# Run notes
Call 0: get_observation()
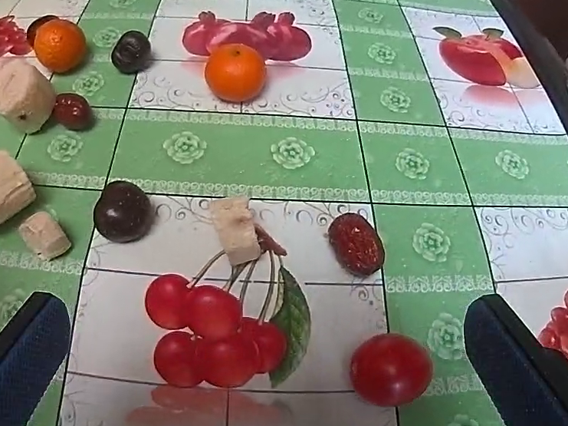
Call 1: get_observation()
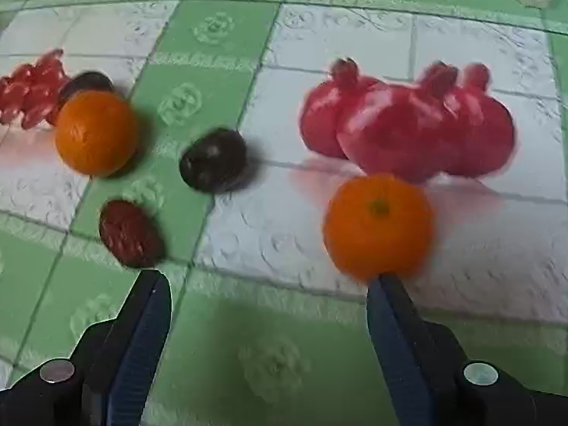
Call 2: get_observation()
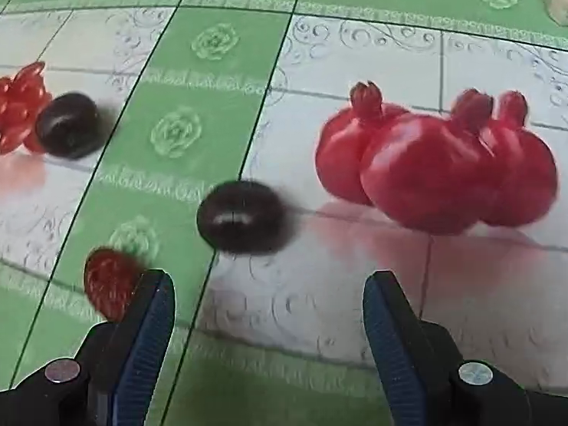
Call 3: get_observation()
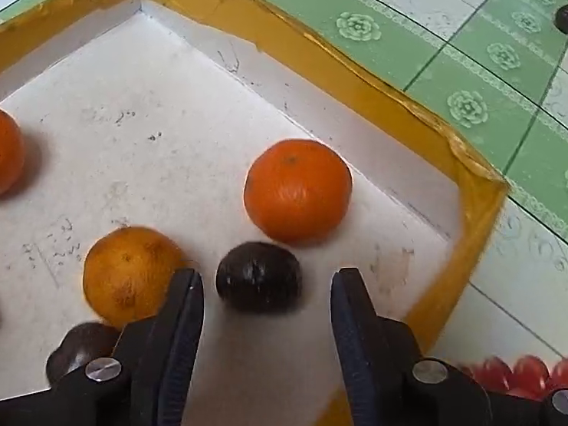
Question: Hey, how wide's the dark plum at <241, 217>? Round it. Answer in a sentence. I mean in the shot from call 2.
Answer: The physical width of the dark plum at <241, 217> comes out to 1 in.

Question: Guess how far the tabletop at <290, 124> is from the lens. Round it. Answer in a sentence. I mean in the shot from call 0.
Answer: The tabletop at <290, 124> is at a depth of 10 in.

